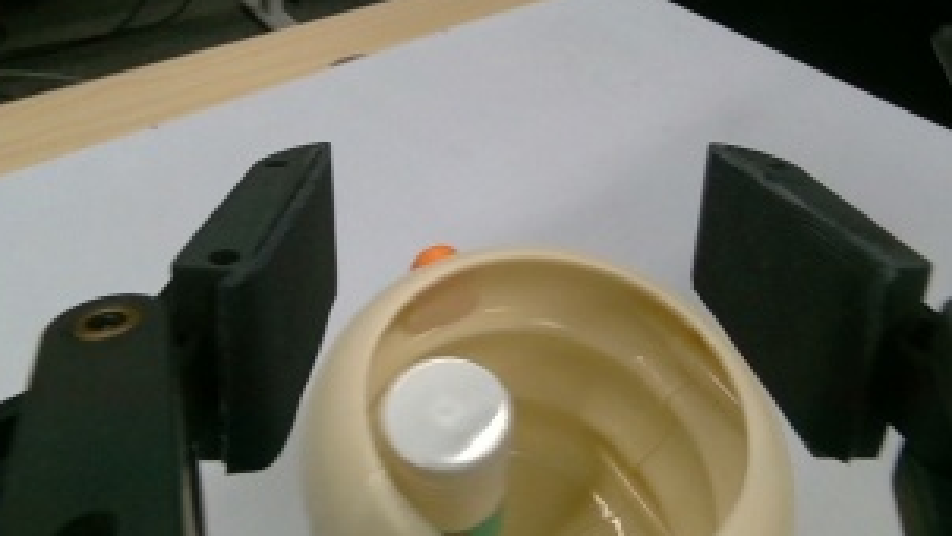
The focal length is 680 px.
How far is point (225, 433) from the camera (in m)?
0.07
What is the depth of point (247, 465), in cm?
7.5
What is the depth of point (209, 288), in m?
0.07
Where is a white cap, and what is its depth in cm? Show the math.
Location: (446, 402)
Opposite edges: (389, 442), (505, 442)
Apparent size = 505 − 389 = 116 px
Real size ≈ 2.2 cm
Depth = focal length × real size / apparent size = 680 × 2.2 / 116 = 12.9 cm
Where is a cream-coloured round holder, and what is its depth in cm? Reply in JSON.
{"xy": [650, 480], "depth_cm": 19.7}
